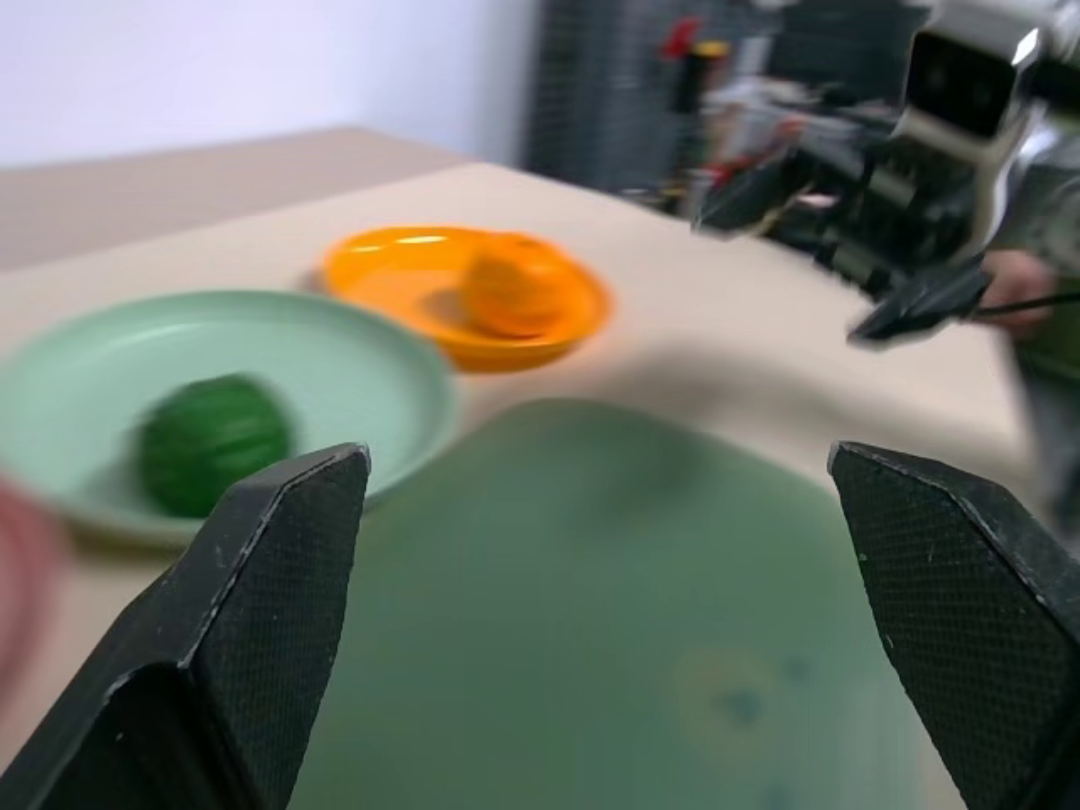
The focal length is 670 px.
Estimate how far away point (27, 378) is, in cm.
30.2
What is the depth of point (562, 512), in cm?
29.0
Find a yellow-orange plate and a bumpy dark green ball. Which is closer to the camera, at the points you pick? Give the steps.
Yellow-orange plate: pixel (402, 274), depth ≈ 48.8 cm
Bumpy dark green ball: pixel (220, 431), depth ≈ 24.2 cm
Comparison: 24.2 < 48.8
Answer: bumpy dark green ball
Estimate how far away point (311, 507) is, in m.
0.080
